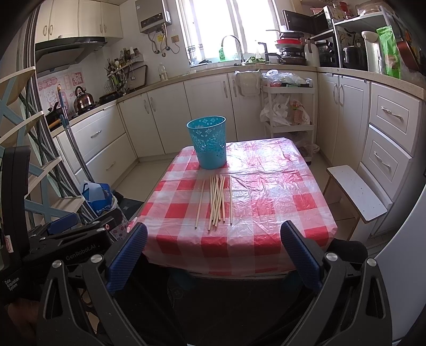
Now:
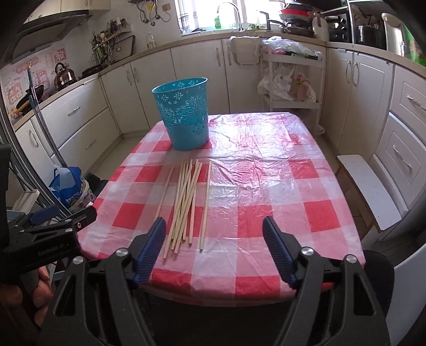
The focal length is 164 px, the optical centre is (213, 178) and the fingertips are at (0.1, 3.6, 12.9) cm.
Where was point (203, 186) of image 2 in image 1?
[228, 191]
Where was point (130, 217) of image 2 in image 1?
[179, 211]
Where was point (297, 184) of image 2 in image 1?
[287, 186]
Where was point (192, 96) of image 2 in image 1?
[217, 131]
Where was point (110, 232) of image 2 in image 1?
[163, 221]
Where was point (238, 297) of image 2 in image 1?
[255, 247]
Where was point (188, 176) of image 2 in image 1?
[217, 185]
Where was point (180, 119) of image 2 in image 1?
[208, 147]
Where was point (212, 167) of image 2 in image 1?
[231, 179]
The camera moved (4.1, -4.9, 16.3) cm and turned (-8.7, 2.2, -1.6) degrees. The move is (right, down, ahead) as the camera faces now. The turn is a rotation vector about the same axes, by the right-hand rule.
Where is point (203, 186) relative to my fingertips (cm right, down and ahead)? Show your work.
Same point in image 1: (228, 191)
Lens distortion: small
Corrected for the turn = (228, 191) rotated by (8.7, -2.2, 1.6) degrees = (222, 166)
Disparity in y = 166 - 186 = -20 px
Pixels from centre = 166 - 178 = -12 px
Depth = (focal length * move down - pixels from centre * move ahead) / disparity = (164 * (-4.9) - (-12) * 16.3) / (-20) = (-803.6 - (-195.6)) / (-20) = -608 / (-20) = 30.4 cm
Right of the camera = (x - centre x) * depth / focal length = (203 - 213) * 30.4 / 164 = -1.9 cm
Down from the camera = (y - centre y) * depth / focal length = (186 - 178) * 30.4 / 164 = 1.5 cm
Offset = (right, down, depth) - fingertips = (-1.9, 1.5, 30.4) - (0.1, 3.6, 12.9) = (-2.0, -2.1, 17.5) cm
Between the fingers? no
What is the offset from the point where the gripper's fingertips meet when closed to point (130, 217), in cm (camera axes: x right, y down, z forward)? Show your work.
Same point in image 1: (179, 211)
Lens distortion: too large to triangulate
Estimated depth ~ 26.1 cm
Right of the camera ~ -14.9 cm
Down from the camera ~ 7.1 cm
Offset = (right, down, depth) - fingertips = (-14.9, 7.1, 26.1) - (0.1, 3.6, 12.9) = (-15.0, 3.5, 13.2) cm
Between the fingers? no
